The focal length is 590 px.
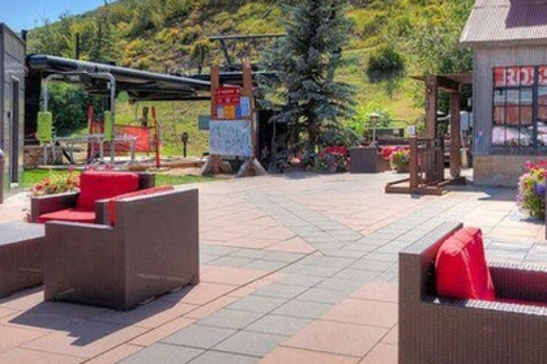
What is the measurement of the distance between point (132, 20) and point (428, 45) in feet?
142

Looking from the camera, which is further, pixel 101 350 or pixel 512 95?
pixel 512 95

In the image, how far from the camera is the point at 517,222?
819 cm

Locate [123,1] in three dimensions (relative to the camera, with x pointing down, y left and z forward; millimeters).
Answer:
(-21945, 17388, 75175)

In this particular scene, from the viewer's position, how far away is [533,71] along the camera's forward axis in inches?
498

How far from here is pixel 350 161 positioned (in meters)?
16.9

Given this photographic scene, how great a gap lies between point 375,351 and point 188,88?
2017 cm

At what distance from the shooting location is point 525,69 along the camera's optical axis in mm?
12741

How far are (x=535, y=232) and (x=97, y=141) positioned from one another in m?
16.2

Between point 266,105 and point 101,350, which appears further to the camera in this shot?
point 266,105

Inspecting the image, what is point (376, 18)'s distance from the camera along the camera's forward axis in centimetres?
3936

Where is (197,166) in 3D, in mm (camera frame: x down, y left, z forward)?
(-528, 2135, 18764)

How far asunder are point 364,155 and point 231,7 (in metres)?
41.8

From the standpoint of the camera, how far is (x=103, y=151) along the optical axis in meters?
22.2

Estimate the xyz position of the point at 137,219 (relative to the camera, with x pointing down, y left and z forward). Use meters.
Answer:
(0.27, 0.97, 4.77)

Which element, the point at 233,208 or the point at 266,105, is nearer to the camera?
the point at 233,208

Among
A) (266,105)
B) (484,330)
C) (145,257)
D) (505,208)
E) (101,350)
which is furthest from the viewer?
(266,105)

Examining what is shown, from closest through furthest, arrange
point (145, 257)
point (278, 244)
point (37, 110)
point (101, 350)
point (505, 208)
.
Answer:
point (101, 350), point (145, 257), point (278, 244), point (505, 208), point (37, 110)

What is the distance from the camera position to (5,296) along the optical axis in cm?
532

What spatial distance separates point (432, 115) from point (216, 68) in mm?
6402

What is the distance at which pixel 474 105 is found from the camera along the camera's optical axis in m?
13.4

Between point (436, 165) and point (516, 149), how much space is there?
1.88 meters

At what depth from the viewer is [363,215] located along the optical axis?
29.8 ft
